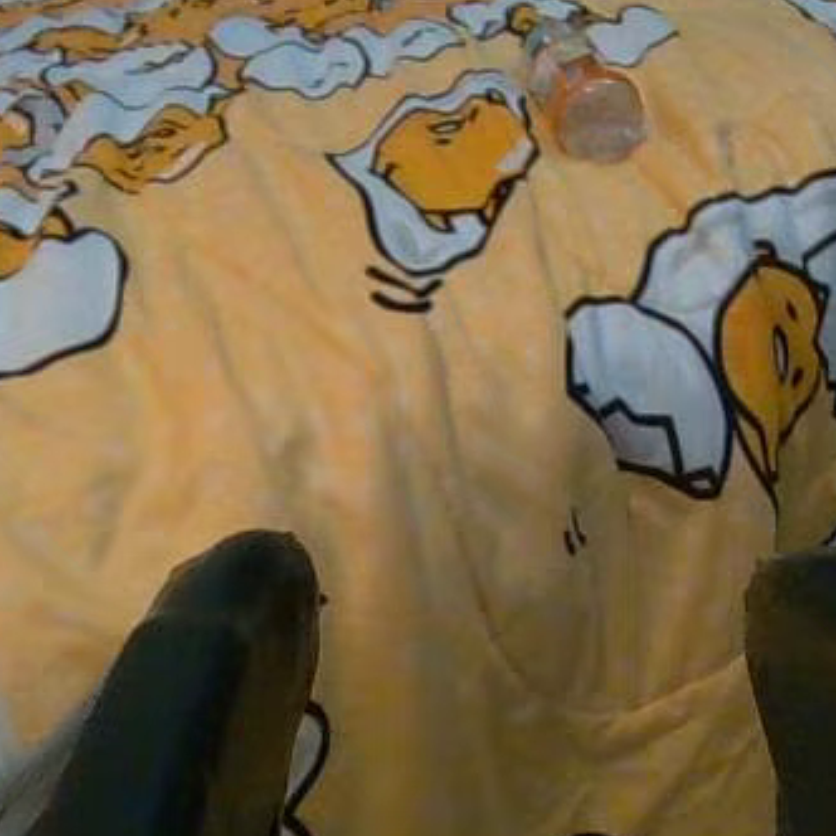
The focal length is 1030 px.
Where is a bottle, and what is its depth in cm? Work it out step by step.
Position in the image: (593, 112)
Endpoints: (544, 111), (616, 70)
Size in pixels = sqrt((616 - 544)^2 + (111 - 70)^2) = 83 px
Real size: about 4.9 cm
Depth = focal length * real size / size in pixels = 1030 * 4.9 / 83 = 60.8 cm
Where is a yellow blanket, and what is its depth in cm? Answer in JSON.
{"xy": [190, 240], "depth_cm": 52.5}
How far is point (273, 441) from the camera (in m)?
0.416
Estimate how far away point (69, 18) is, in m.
1.012
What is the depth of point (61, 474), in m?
0.411
